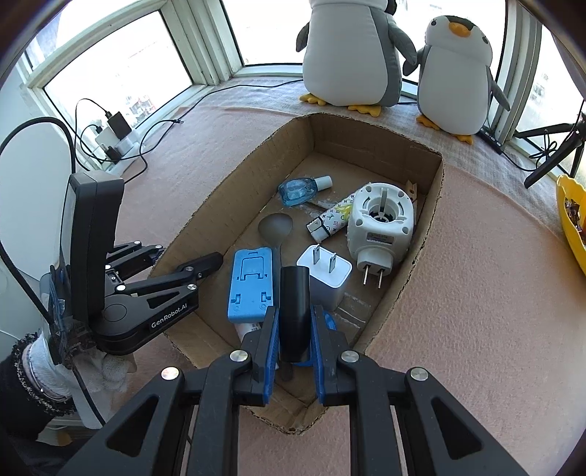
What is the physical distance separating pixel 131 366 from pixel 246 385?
0.15 metres

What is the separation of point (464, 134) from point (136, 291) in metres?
0.46

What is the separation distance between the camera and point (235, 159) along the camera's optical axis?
0.30 meters

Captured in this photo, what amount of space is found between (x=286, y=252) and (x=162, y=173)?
28.8 centimetres

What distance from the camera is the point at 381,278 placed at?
17.7 cm

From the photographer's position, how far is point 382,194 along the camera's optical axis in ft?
0.56

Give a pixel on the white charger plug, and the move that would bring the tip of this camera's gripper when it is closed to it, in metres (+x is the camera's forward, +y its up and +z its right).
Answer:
[326,275], offset (0.022, 0.023, 0.020)

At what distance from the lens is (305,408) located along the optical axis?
0.15 metres

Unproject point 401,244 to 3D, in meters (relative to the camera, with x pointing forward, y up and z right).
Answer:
(0.155, 0.008, 0.079)

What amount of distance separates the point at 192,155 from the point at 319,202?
10.00 inches

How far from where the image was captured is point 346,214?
20.8cm

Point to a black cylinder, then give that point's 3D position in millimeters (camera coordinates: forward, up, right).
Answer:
(295, 293), at (120, -20, 1)

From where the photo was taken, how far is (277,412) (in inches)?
4.75

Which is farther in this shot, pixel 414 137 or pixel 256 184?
pixel 414 137

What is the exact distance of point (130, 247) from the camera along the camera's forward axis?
18.4 cm

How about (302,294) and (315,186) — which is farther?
(315,186)

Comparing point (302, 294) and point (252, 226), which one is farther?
point (252, 226)

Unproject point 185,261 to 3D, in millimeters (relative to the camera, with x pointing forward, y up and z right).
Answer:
(194, -6, -101)

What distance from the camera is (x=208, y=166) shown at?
0.31 m
